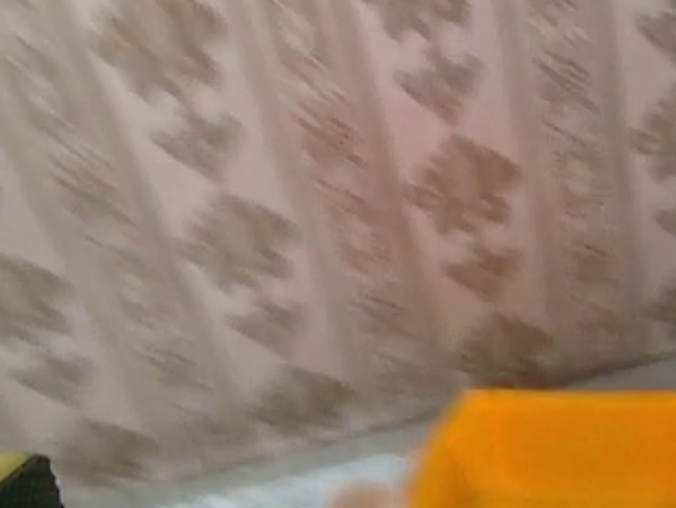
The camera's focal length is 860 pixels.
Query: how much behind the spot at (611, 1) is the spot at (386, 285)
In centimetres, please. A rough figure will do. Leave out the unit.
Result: 10
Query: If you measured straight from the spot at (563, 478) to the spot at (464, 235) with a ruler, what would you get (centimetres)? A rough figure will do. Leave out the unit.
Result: 16
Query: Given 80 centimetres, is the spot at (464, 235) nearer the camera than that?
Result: Yes
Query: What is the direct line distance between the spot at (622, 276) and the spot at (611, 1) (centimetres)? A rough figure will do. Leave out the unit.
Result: 19
